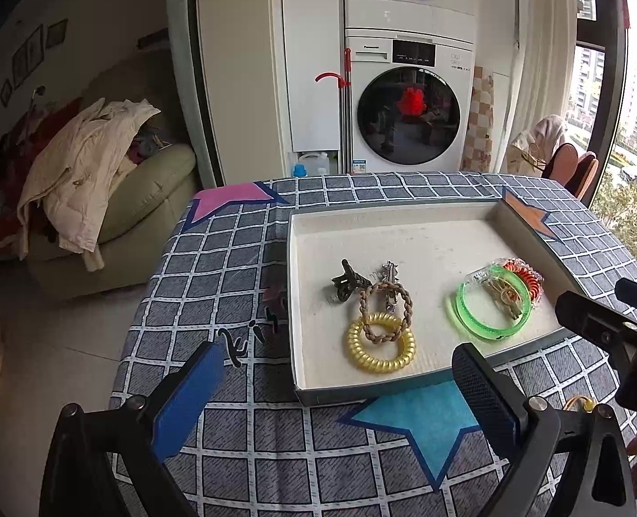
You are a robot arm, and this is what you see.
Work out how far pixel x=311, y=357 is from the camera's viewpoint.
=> about 21.3 centimetres
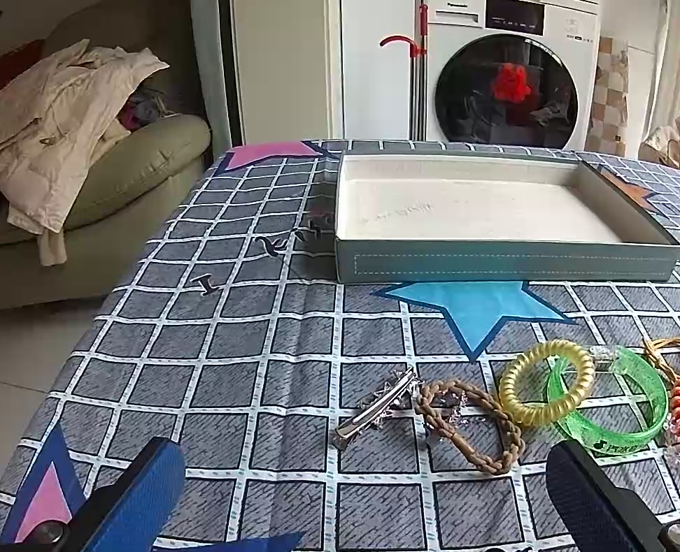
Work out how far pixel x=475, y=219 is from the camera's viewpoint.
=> about 38.6 centimetres
